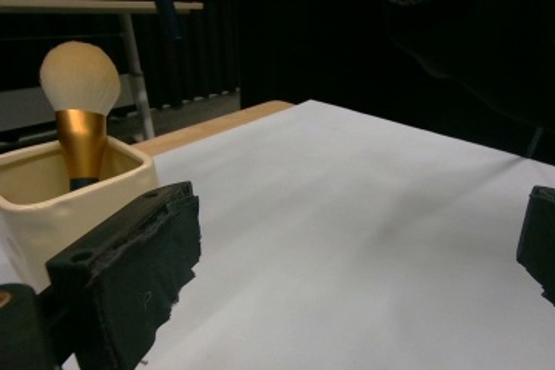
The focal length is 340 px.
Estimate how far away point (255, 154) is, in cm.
48.5
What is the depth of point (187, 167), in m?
0.436
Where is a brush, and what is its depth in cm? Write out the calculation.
Location: (80, 80)
Endpoints: (69, 41), (101, 159)
Size in pixels = √((101 - 69)² + (159 - 41)²) = 122 px
Actual size ≈ 8.2 cm
Depth = focal length · actual size / size in pixels = 340 · 8.2 / 122 = 22.9 cm
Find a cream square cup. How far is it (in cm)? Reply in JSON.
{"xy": [48, 215], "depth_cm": 17.6}
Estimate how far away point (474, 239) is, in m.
0.354
